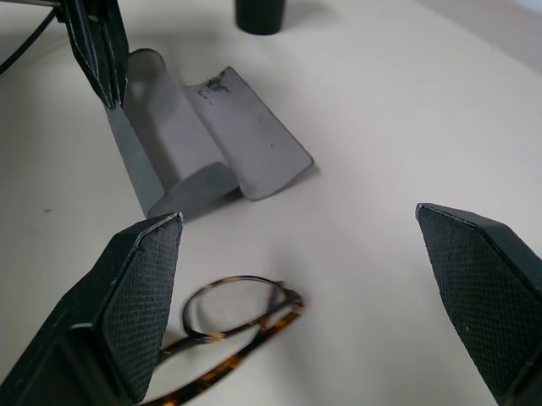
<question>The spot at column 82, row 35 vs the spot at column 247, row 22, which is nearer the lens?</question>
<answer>The spot at column 82, row 35</answer>
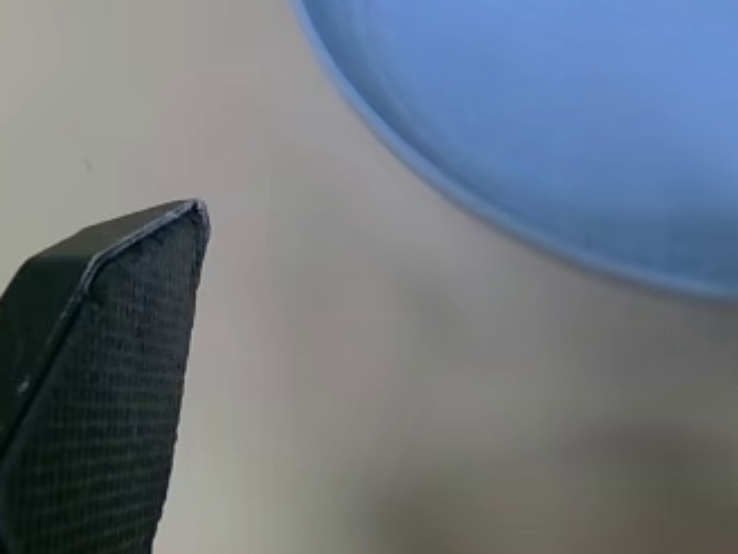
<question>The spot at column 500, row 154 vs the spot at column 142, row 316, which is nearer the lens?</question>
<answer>The spot at column 142, row 316</answer>
